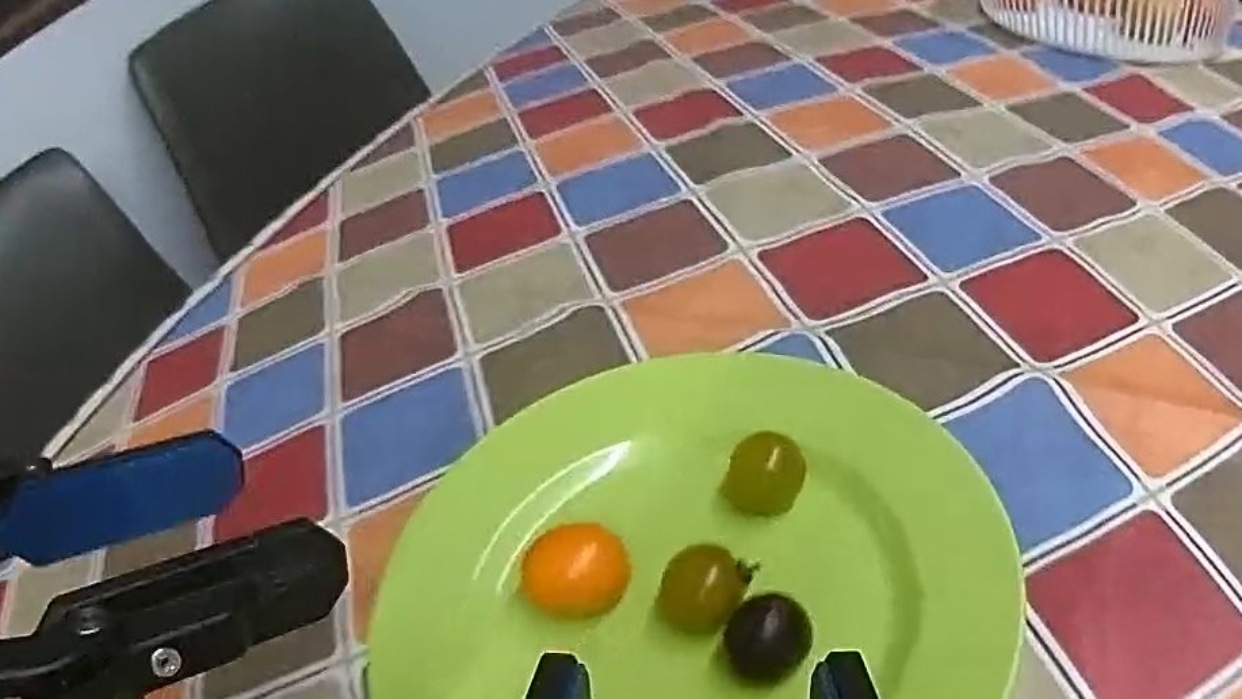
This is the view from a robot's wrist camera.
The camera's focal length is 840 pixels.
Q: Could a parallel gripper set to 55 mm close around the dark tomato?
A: Yes
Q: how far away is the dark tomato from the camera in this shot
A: Around 242 mm
